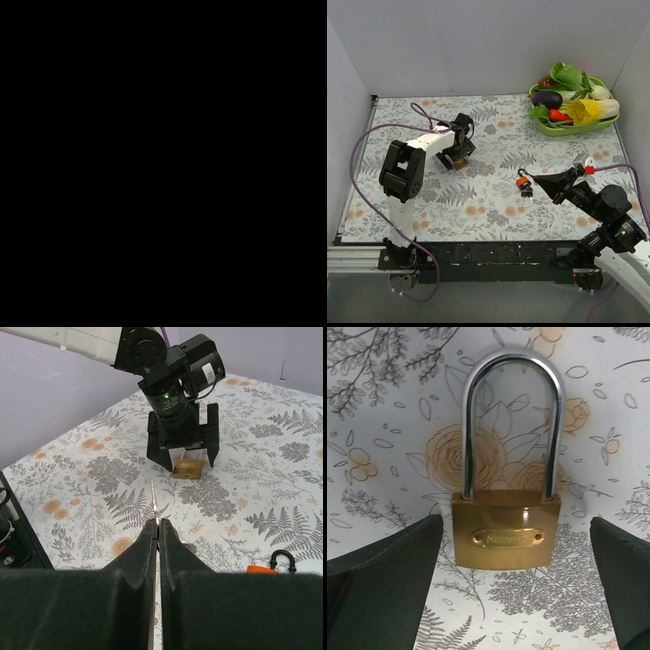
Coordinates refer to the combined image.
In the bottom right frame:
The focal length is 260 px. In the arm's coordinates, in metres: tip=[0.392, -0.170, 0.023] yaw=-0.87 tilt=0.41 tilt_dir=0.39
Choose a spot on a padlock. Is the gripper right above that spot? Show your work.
Padlock: pixel (507, 537)
Spot straight below the gripper: (515, 522)
Gap right in the image ≈ -0.006 m
Gap up in the image ≈ 0.000 m
Image right, in the arm's axes = (cos(yaw), sin(yaw)) = (cos(-0.87), sin(-0.87)) = (0.645, -0.764)
Image up, in the arm's axes = (-sin(yaw), cos(yaw)) = (0.764, 0.645)
Move = gap right × image right + gap up × image up = -0.006 × (0.645, -0.764) + 0.000 × (0.764, 0.645) = (-0.004, 0.005) m
Target = tip + move = (0.392, -0.170) + (-0.004, 0.005) = (0.388, -0.165) m
Distance to move = √((-0.004)² + 0.005²) = 0.006 m
Lined up (within 0.02 m)? 0.006 < 0.02, so yes
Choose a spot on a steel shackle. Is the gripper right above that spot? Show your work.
Steel shackle: pixel (512, 407)
Spot straight below the gripper: (515, 522)
Gap right in the image ≈ -0.001 m
Gap up in the image ≈ 0.062 m
Image right, in the arm's axes = (cos(yaw), sin(yaw)) = (cos(-0.87), sin(-0.87)) = (0.645, -0.764)
Image up, in the arm's axes = (-sin(yaw), cos(yaw)) = (0.764, 0.645)
Move = gap right × image right + gap up × image up = -0.001 × (0.645, -0.764) + 0.062 × (0.764, 0.645) = (0.047, 0.041) m
Target = tip + move = (0.392, -0.170) + (0.047, 0.041) = (0.439, -0.129) m
Distance to move = √(0.047² + 0.041²) = 0.062 m
Lined up (within 0.02 m)? 0.062 ≥ 0.02, so no
